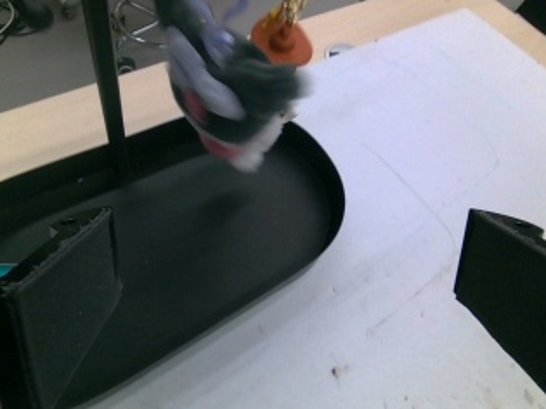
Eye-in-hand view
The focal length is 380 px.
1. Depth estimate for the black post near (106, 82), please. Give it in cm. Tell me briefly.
20.5 centimeters or so.
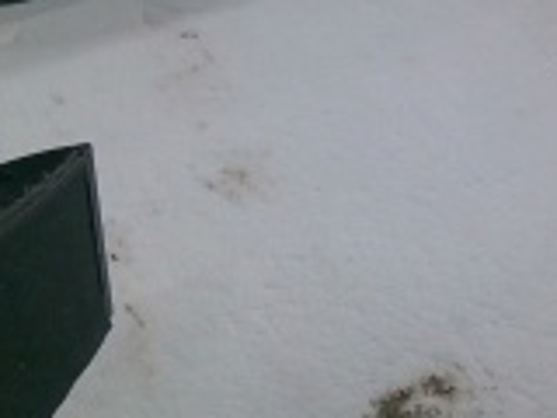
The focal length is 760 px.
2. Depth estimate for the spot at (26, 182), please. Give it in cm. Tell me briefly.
8.6 centimeters or so.
